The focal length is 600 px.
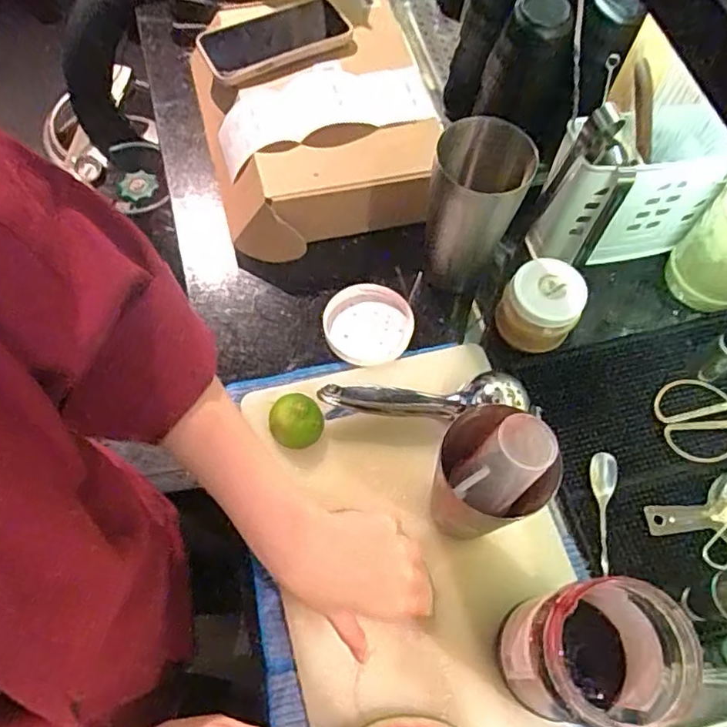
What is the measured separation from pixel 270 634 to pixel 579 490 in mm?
307

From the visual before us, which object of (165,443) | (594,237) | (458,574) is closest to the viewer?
(165,443)

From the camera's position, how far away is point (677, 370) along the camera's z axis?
0.61 m

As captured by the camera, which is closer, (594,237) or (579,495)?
(579,495)

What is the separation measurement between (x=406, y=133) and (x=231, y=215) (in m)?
0.20

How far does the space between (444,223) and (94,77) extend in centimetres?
77.5

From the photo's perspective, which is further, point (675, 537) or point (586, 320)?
point (586, 320)

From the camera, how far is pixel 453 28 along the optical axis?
834mm

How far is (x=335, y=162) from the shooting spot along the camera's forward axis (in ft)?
2.07

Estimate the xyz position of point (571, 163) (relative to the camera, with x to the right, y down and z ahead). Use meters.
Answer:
(0.180, -0.171, 0.542)

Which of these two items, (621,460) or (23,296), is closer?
(23,296)

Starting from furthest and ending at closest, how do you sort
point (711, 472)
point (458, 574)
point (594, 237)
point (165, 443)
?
point (594, 237), point (711, 472), point (458, 574), point (165, 443)

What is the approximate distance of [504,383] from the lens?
54.6cm

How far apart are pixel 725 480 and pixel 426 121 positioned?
47.0 centimetres

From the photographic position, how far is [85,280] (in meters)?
0.34

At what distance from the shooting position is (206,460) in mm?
365

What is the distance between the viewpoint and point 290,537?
0.36m

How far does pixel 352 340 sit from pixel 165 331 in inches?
10.81

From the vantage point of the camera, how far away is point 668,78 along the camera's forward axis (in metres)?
0.56

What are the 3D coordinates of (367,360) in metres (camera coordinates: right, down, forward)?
(0.004, -0.002, 0.605)

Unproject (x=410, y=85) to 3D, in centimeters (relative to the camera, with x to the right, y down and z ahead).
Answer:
(5.0, -30.0, 68.4)

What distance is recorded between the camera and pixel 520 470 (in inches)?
16.15

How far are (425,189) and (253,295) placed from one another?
0.21 meters
